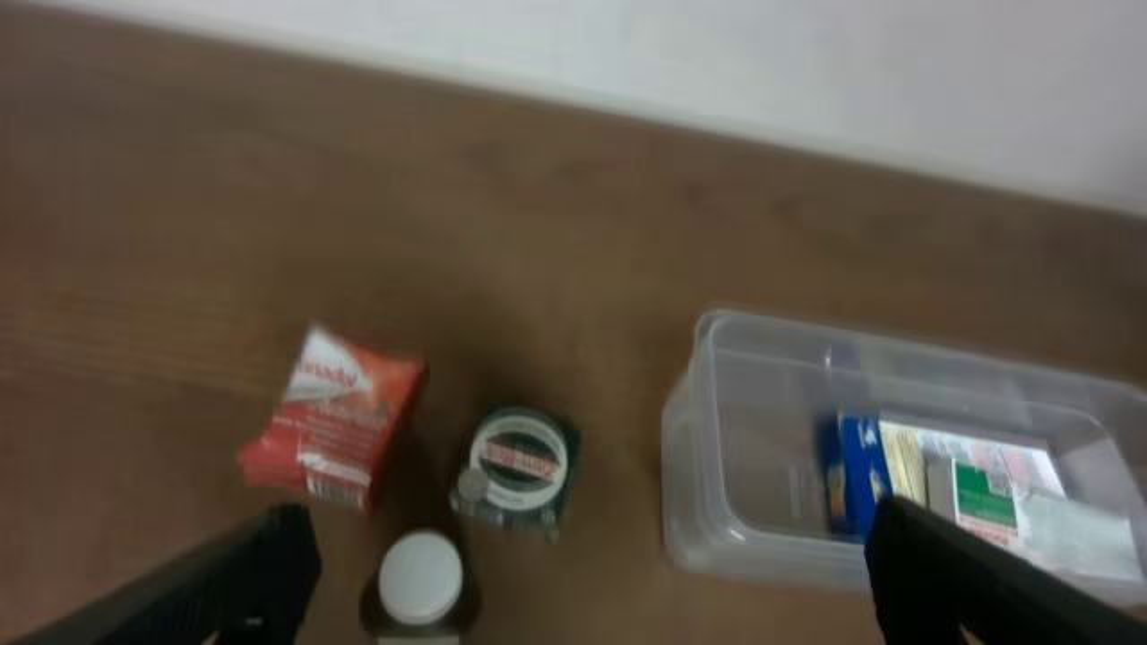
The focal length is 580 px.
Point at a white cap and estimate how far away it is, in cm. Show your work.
Position in the image: (420, 574)
Edge pixels: (379, 577), (461, 577)
Apparent span = 461 − 379 = 82 px
Actual span ≈ 3.0 cm
Distance from the camera = focal length × actual span ÷ apparent span = 580 × 3.0 ÷ 82 = 21.2 cm
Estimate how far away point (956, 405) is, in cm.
39.8
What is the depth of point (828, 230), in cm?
55.5
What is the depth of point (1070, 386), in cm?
37.6
